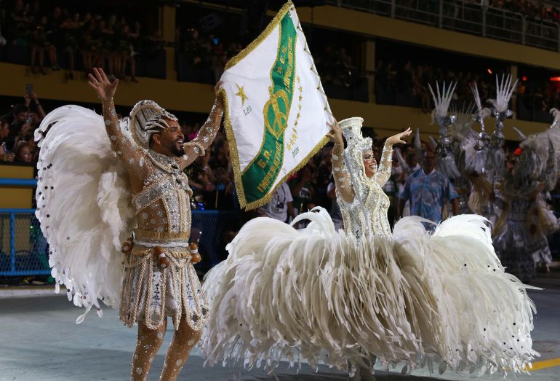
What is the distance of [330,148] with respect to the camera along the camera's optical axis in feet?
51.2

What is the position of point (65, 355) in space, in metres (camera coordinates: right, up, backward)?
(-1.65, -1.27, -7.00)

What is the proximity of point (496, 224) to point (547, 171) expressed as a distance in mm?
1065

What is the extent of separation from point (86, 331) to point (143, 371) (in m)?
3.23

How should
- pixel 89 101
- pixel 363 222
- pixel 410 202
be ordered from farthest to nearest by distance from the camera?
pixel 89 101 → pixel 410 202 → pixel 363 222

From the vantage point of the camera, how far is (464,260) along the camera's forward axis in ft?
20.5

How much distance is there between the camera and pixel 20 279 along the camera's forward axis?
11094 mm

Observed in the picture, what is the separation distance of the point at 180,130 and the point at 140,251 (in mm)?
826

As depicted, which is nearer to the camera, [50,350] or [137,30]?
[50,350]

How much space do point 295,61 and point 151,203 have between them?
7.27 ft

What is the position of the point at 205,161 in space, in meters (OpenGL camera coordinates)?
(-1.03, 0.40, -12.51)

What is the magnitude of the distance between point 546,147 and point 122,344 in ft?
24.9

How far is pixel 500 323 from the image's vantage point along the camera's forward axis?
6066 mm

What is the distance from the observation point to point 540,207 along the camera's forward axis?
43.0 ft

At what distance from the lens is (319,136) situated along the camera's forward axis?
22.7 ft

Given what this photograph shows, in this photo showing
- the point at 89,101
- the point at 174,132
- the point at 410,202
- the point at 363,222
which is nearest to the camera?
the point at 174,132

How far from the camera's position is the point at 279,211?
38.0 ft

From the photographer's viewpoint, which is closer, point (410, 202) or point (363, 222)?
point (363, 222)

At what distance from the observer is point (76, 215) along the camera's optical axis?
5.57 m

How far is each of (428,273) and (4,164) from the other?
6821 millimetres

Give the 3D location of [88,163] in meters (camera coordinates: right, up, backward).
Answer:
(-1.18, 0.17, -5.58)

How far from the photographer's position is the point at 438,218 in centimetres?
1164

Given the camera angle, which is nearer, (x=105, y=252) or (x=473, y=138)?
(x=105, y=252)
